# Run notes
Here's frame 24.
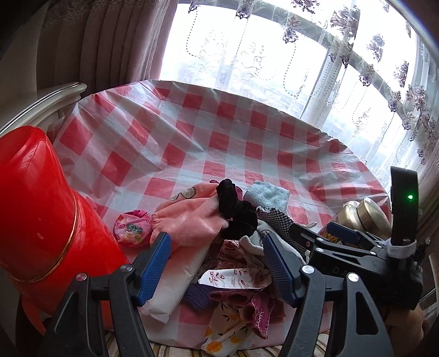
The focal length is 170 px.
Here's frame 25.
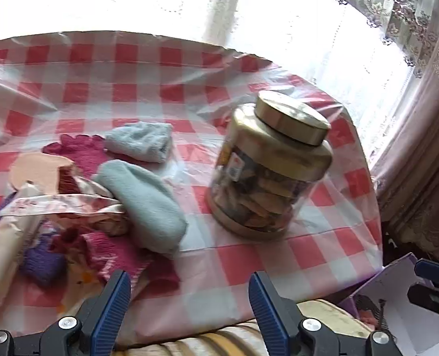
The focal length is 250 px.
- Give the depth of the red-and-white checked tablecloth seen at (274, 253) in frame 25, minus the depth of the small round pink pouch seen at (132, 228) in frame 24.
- 3.3 inches
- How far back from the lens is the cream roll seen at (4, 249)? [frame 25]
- 6.4 inches
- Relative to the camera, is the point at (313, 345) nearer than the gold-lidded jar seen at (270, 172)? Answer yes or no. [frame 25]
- yes
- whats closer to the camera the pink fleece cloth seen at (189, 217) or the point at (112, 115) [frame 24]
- the pink fleece cloth seen at (189, 217)
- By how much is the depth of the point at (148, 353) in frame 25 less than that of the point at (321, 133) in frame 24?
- 14.9 inches
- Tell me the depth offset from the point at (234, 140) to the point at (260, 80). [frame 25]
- 13.8 inches
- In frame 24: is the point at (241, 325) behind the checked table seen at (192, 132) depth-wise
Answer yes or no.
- no
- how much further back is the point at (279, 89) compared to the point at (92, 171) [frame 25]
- 10.5 inches
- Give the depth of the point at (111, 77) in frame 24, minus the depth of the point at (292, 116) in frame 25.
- 3.8 inches
